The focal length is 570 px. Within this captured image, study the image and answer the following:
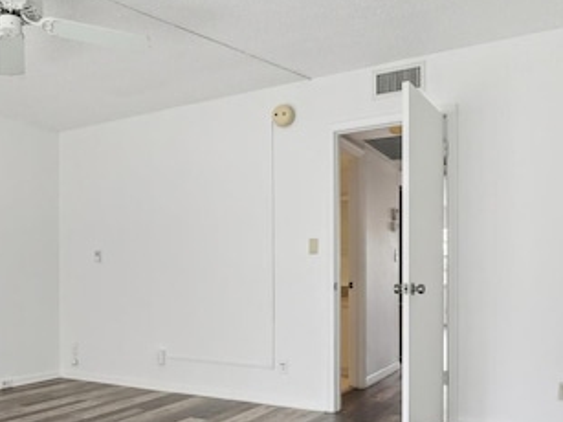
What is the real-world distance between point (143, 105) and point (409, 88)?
260 cm

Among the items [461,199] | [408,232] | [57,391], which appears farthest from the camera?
[57,391]

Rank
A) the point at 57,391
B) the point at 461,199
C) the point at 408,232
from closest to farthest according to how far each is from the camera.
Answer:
the point at 408,232 < the point at 461,199 < the point at 57,391

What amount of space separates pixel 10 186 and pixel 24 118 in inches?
25.9

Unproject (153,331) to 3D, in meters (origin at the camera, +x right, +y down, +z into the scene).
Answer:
(-1.19, 1.11, 5.11)

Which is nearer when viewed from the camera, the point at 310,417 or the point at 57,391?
the point at 310,417

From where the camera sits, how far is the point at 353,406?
447 centimetres

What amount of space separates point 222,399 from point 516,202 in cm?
265

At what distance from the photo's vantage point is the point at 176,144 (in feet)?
17.0

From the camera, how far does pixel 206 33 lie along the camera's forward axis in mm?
3683

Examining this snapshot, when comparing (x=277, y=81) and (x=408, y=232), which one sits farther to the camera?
(x=277, y=81)

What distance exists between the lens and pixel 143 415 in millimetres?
4017

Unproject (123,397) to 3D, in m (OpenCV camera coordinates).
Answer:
(-1.35, 1.59, 4.65)

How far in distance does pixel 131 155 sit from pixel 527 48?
3.33 meters

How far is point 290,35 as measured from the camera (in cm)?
377

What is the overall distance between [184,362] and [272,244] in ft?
4.41

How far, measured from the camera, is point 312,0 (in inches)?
131

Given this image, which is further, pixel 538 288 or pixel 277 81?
pixel 277 81

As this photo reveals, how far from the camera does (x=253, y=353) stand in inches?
181

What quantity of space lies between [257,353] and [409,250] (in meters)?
1.81

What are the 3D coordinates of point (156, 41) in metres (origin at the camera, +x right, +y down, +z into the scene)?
(-0.81, -1.07, 3.75)

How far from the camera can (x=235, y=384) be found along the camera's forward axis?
4661 millimetres

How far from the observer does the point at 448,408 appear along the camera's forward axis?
3.83 metres
